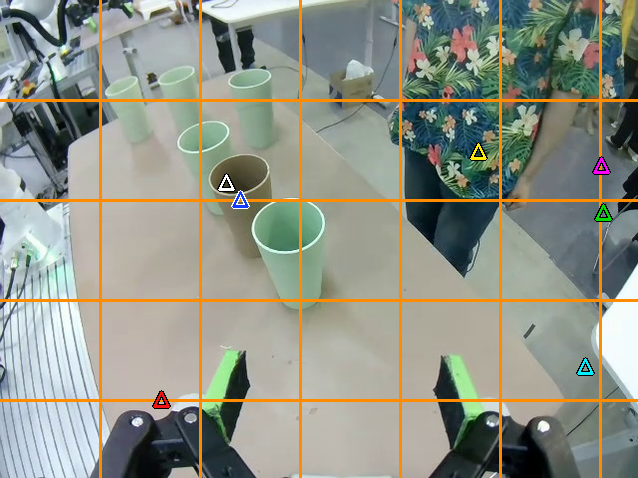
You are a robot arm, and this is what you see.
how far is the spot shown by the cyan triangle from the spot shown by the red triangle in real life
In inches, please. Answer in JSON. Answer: {"value_in": 67.4}
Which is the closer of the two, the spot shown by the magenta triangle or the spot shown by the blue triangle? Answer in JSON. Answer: {"value": "spot shown by the blue triangle"}
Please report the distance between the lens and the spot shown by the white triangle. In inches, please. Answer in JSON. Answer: {"value_in": 20.7}
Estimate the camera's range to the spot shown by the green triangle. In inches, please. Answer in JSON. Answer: {"value_in": 72.9}
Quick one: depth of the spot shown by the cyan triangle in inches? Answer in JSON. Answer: {"value_in": 50.1}
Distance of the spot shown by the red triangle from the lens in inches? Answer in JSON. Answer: {"value_in": 18.0}
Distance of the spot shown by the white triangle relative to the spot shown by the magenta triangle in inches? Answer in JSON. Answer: {"value_in": 114.5}
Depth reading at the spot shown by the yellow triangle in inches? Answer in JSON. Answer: {"value_in": 26.1}
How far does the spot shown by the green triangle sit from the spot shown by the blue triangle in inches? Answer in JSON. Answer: {"value_in": 96.5}
